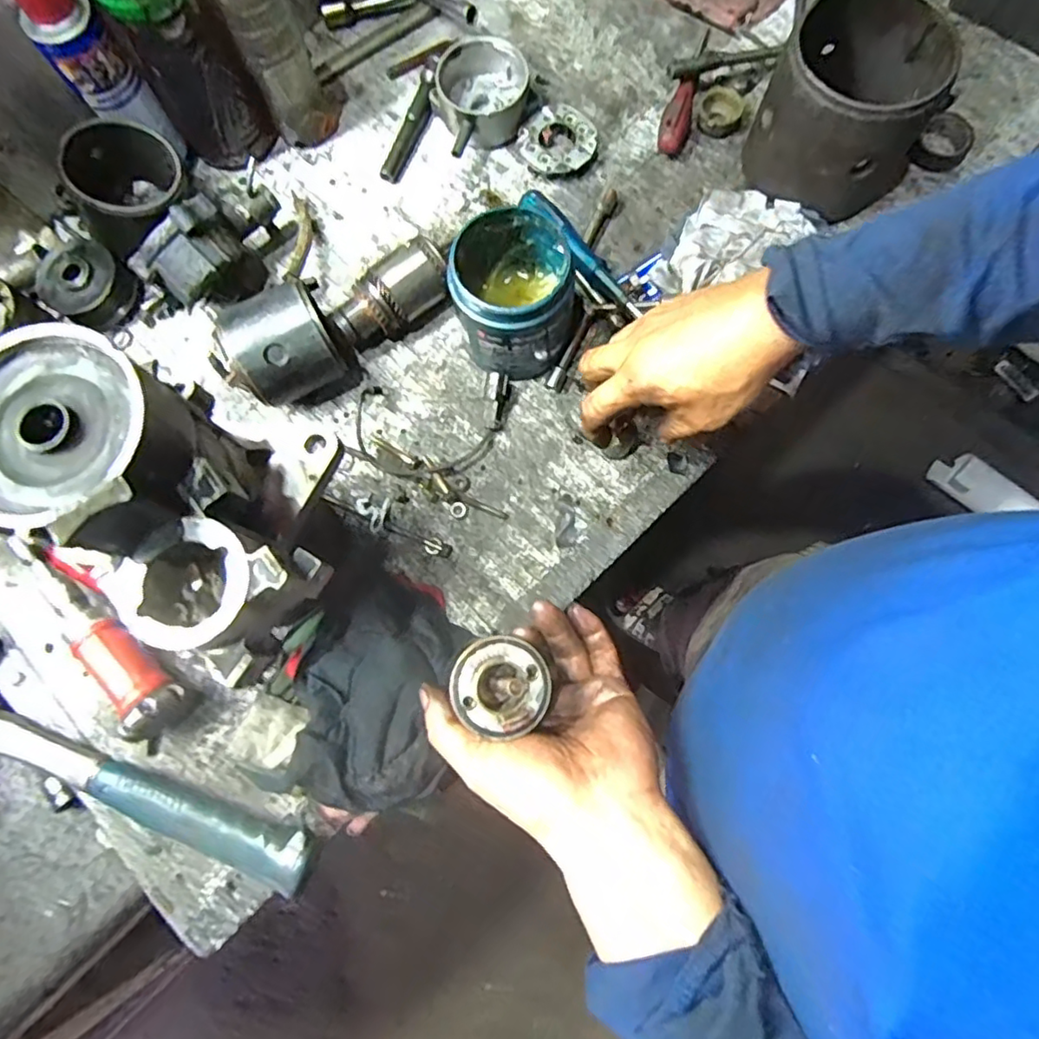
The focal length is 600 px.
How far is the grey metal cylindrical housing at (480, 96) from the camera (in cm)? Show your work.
Opposite edges: (480, 35), (480, 149)
True size: about 10.4 cm
Size in the image = 149 - 35 = 114 px
Distance from the camera = focal length * true size / size in the image = 600 * 10.4 / 114 = 54.7 cm
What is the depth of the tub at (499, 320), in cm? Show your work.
Opposite edges: (516, 205), (515, 381)
True size: about 13.8 cm
Size in the image = sqrt((516 - 515)^2 + (381 - 205)^2) = 176 px
Distance from the camera = focal length * true size / size in the image = 600 * 13.8 / 176 = 47.0 cm
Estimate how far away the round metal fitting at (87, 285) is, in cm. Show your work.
Opposite edges: (49, 254), (124, 323)
True size: about 8.8 cm
Size in the image = sqrt((124 - 49)^2 + (323 - 254)^2) = 102 px
Distance from the camera = focal length * true size / size in the image = 600 * 8.8 / 102 = 51.8 cm
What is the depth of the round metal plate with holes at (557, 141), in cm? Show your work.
Opposite edges: (516, 141), (598, 141)
True size: about 7.4 cm
Size in the image = 598 - 516 = 82 px
Distance from the camera = focal length * true size / size in the image = 600 * 7.4 / 82 = 54.1 cm
